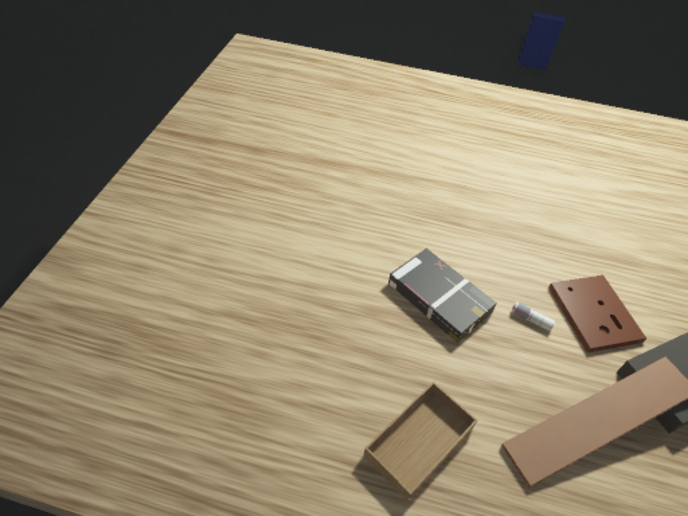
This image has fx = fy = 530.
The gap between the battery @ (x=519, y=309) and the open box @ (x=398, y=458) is 0.15 metres.
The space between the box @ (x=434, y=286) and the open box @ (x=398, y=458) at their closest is 0.07 metres.
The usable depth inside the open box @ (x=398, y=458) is 0.02 metres.
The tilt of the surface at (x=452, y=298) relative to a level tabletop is 0 degrees.
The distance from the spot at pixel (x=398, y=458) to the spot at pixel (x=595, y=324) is 0.30 metres.
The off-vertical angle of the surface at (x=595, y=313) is 90 degrees.
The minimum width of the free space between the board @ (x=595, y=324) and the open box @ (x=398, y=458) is 0.18 metres.
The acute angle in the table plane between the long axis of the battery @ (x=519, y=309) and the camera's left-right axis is 33 degrees.
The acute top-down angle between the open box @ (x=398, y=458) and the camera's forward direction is 41 degrees.
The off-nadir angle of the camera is 41 degrees.
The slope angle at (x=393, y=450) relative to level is 0 degrees.
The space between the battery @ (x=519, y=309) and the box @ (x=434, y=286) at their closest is 0.02 metres.
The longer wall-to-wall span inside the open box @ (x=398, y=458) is 0.10 metres.
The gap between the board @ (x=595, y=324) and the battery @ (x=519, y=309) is 0.02 metres.
